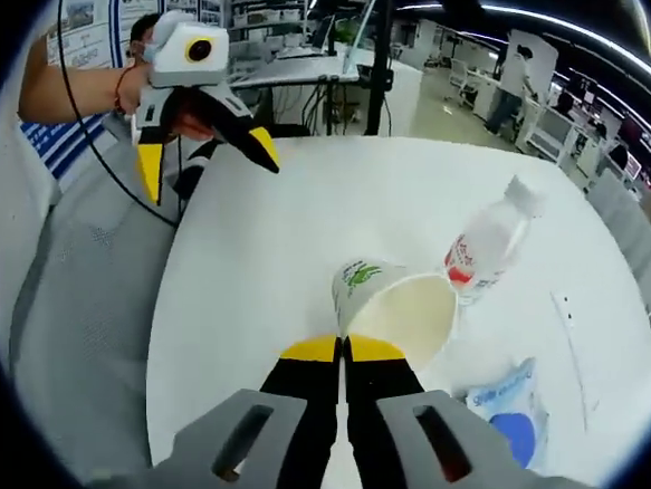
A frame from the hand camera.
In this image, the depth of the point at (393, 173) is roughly 40.7 cm.
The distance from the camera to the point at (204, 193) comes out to 36.1 cm.
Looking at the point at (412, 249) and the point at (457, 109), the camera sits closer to the point at (412, 249).
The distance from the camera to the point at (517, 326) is 21.9 cm.
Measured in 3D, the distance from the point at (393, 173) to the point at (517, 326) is 33.3 cm.
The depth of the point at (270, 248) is 29.6 cm.
